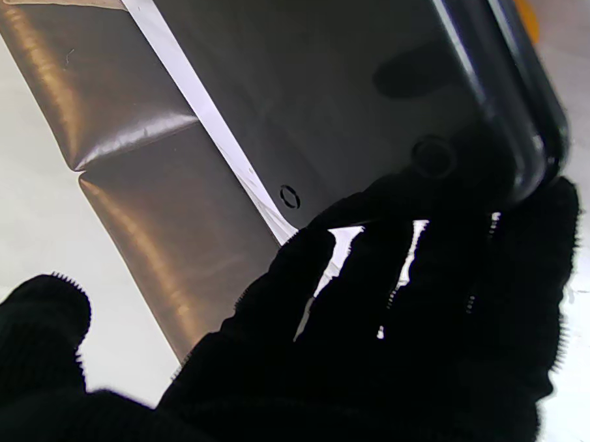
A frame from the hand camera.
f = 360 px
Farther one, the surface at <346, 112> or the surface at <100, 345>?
the surface at <100, 345>
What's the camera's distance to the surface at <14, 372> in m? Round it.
0.07 m
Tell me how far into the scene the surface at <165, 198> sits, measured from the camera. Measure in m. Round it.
0.45 m
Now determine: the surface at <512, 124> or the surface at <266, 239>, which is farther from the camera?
the surface at <266, 239>
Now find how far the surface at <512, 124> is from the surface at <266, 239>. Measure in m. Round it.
0.42 m
